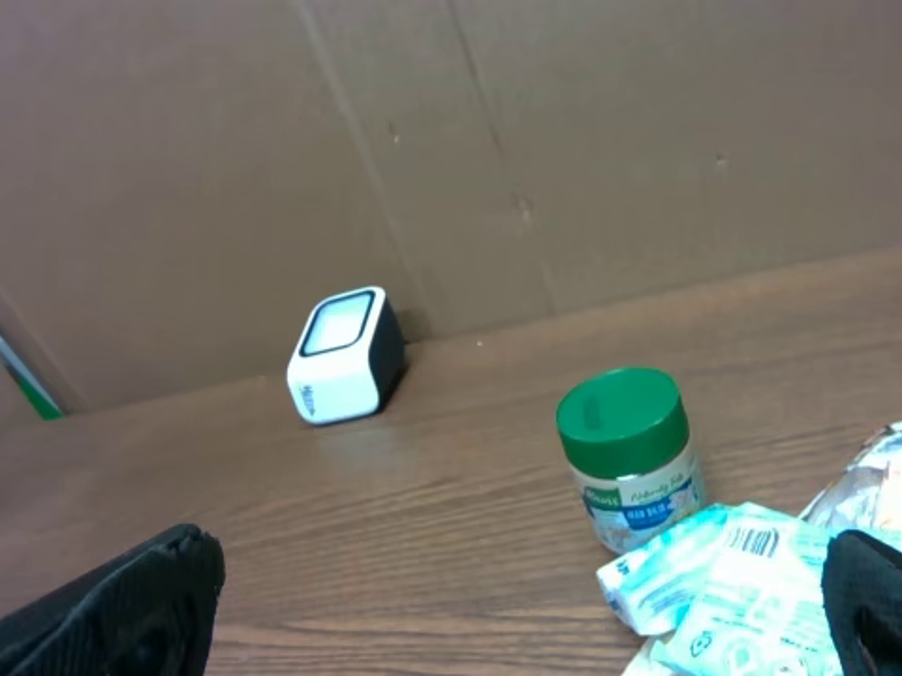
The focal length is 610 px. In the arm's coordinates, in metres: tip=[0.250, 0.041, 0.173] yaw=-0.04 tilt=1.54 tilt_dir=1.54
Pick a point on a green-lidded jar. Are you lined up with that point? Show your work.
Green-lidded jar: pixel (621, 414)
Going straight down, the gripper lands: below the picture
Gap right in the picture ≈ 0.010 m
Gap up in the picture ≈ 0.183 m
Picture right, in the arm's axes = (cos(yaw), sin(yaw)) = (cos(-0.04), sin(-0.04)) = (0.999, -0.040)
Picture up, in the arm's axes = (-sin(yaw), cos(yaw)) = (0.040, 0.999)
Move = gap right · picture right + gap up · picture up = 0.010 · (0.999, -0.040) + 0.183 · (0.040, 0.999) = (0.017, 0.182) m
Goal = tip + move = (0.250, 0.041) + (0.017, 0.182) = (0.267, 0.223) m
Length of the move = √(0.017² + 0.182²) = 0.183 m
Lined up (within 0.02 m)? 0.183 ≥ 0.02, so no
